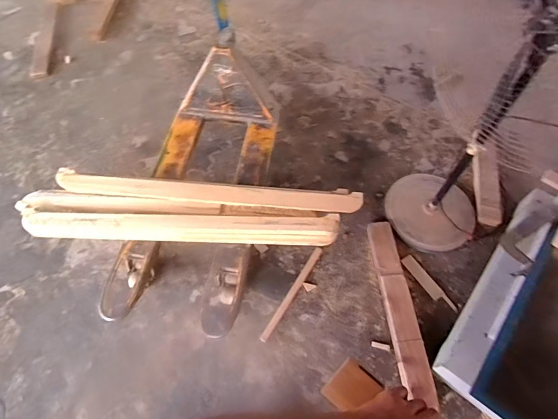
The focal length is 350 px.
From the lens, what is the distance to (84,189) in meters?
1.559

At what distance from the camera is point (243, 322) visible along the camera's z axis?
1546 millimetres

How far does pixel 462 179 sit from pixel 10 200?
243.7 cm

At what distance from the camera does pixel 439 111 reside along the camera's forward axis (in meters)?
2.144

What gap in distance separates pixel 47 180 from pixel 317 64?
68.53 inches

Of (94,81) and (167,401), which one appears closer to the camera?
(167,401)

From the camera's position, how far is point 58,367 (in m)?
1.491

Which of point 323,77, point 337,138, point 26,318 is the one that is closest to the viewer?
point 26,318

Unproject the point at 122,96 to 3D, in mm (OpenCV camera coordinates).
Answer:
(-1008, -729, 2251)

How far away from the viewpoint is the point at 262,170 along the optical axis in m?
1.701

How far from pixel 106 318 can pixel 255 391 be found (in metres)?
0.657

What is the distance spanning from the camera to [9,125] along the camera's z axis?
83.07 inches

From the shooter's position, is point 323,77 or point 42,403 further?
point 323,77

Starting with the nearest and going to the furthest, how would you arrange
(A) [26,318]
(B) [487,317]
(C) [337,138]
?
1. (B) [487,317]
2. (A) [26,318]
3. (C) [337,138]

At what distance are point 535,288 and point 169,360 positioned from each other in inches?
54.21

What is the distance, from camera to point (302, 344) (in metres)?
1.505

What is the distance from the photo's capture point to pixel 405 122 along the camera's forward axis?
2108 mm

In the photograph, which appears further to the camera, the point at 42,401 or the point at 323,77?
the point at 323,77

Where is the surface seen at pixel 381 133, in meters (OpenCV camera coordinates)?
(0.613, -0.456, 2.089)

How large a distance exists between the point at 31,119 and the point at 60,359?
59.31 inches

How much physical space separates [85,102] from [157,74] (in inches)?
19.84

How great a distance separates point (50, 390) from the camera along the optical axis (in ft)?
4.784

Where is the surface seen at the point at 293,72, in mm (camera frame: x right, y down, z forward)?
(95, -903, 2295)
